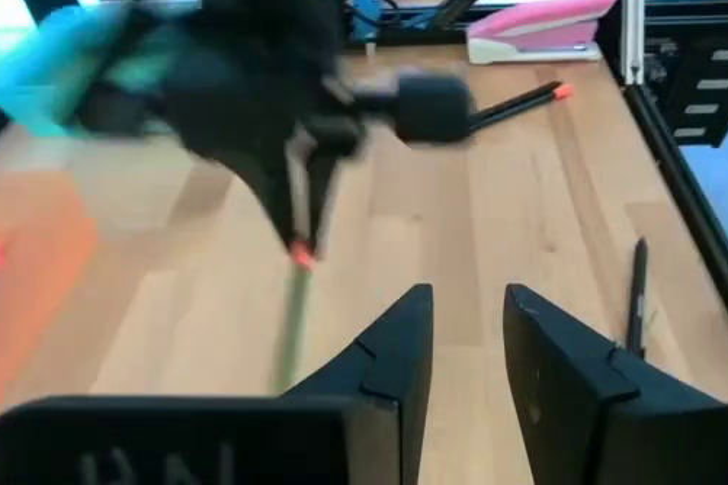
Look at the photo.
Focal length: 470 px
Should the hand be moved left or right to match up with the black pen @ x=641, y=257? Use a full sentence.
In this image, the black pen @ x=641, y=257 sits on the gripper's right.

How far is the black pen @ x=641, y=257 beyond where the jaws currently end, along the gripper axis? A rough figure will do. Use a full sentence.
The remaining forward travel before the fingers are even with the black pen @ x=641, y=257 is 260 millimeters.

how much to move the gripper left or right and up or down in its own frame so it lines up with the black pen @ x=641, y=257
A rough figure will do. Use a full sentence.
To center the black pen @ x=641, y=257 on the tool axis, the gripper moves 166 millimeters right and 100 millimeters down.

